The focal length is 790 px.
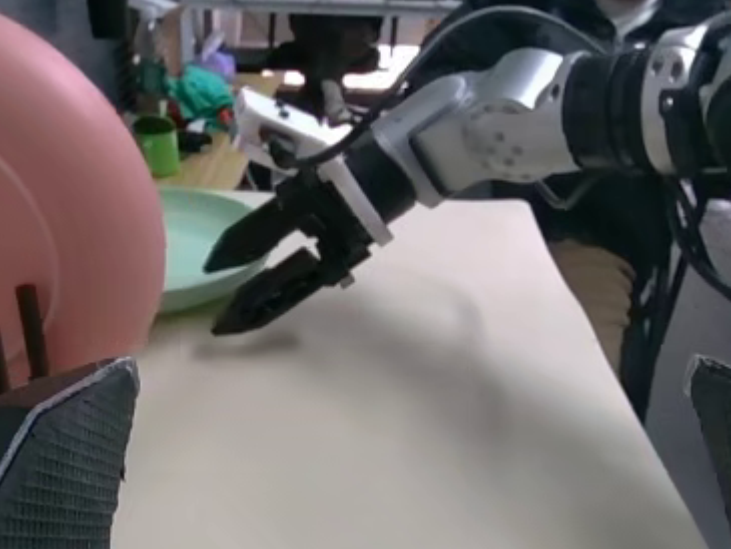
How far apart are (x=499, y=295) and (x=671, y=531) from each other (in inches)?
9.18

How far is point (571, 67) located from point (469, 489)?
0.218 m

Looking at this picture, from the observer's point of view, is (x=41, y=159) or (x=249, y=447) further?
(x=249, y=447)

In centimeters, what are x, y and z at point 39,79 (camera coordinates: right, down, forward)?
(-12.0, -7.2, 29.0)

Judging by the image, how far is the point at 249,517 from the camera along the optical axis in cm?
32.5

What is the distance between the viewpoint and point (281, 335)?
0.476 m

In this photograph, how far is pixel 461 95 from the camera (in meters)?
0.449

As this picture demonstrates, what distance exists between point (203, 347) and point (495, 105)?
8.38 inches

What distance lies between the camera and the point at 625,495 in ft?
1.159

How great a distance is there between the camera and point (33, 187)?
11.79 inches

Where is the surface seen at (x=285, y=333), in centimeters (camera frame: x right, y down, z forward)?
(-4.9, 3.6, 47.8)

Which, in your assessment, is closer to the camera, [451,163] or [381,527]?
[381,527]

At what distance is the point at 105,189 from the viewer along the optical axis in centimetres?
30.8

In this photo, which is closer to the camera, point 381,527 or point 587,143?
point 381,527

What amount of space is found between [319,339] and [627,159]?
0.653 ft

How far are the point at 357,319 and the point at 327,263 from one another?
54 millimetres

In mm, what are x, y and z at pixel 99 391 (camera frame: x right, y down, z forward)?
(-30, 13, 89)

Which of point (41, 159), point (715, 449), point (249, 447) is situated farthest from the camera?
point (249, 447)

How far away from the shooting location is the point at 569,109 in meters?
0.403

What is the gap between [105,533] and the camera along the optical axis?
0.294ft

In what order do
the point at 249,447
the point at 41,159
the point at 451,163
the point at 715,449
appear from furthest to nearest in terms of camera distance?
1. the point at 451,163
2. the point at 249,447
3. the point at 41,159
4. the point at 715,449

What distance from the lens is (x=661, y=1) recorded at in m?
1.098

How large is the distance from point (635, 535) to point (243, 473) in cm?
17.2
